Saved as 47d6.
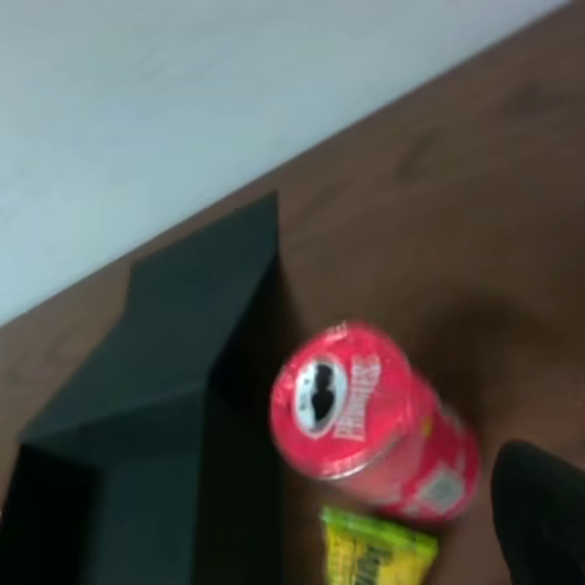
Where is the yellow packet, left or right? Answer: right
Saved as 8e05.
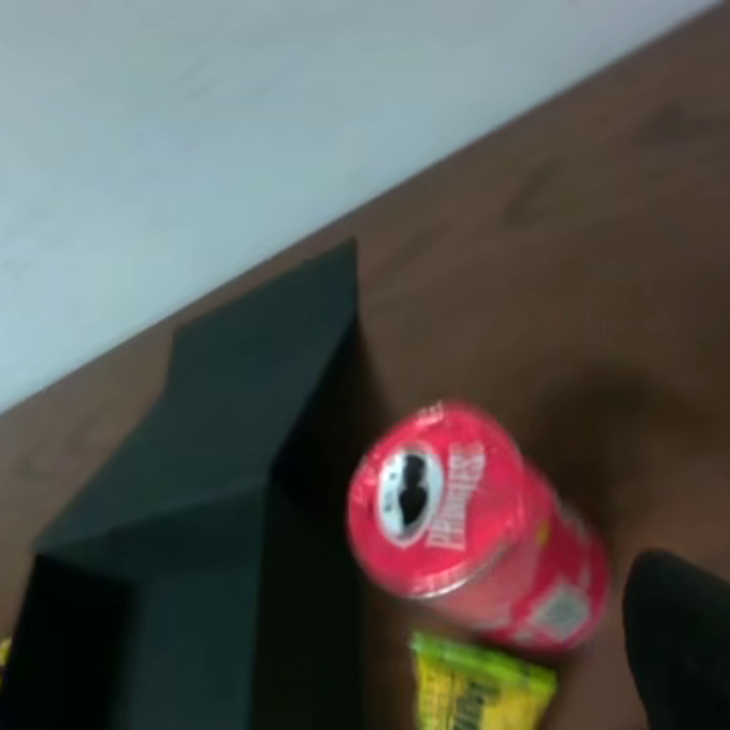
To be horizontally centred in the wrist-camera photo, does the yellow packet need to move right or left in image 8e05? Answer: left
